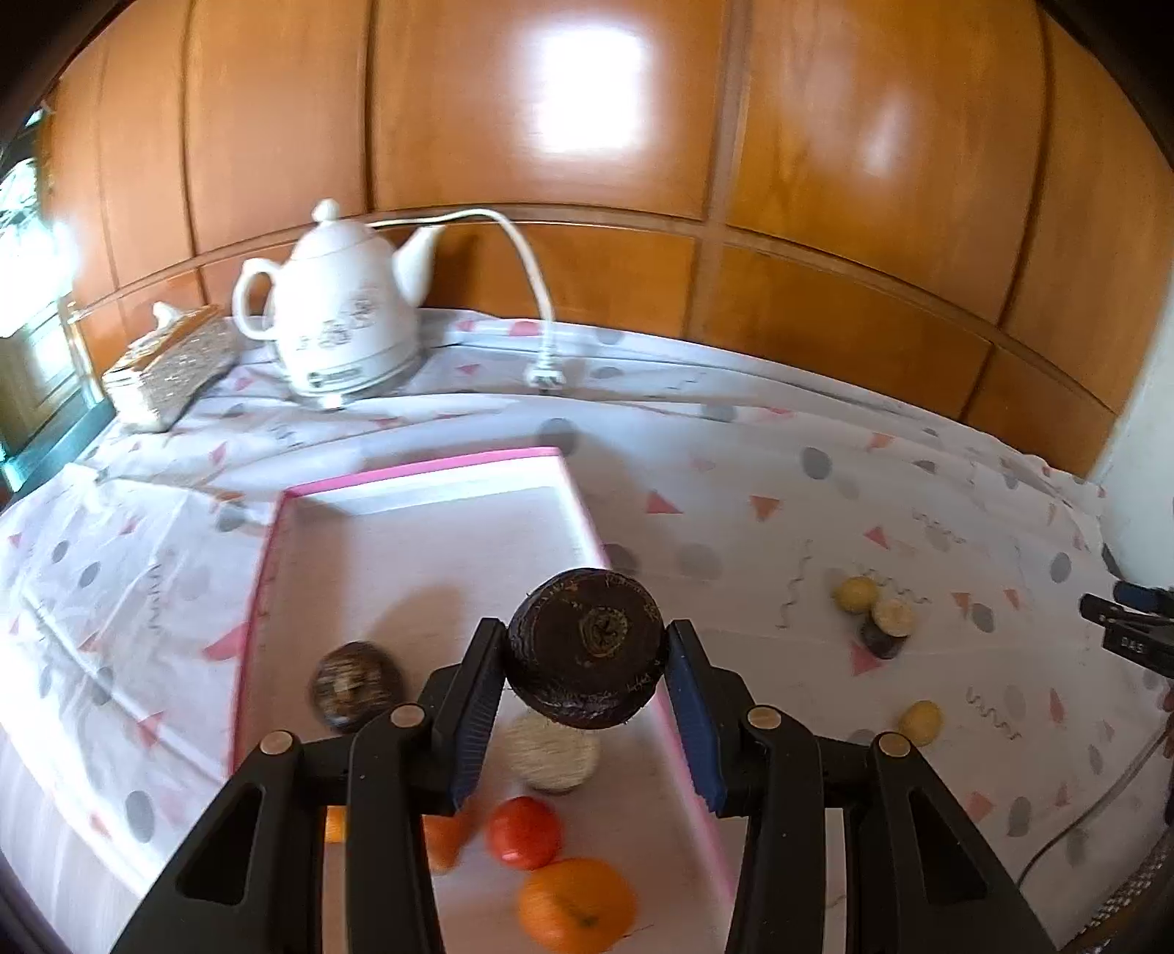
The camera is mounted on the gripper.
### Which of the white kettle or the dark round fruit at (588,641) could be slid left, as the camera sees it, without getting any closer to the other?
the white kettle

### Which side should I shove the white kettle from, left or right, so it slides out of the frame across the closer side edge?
right

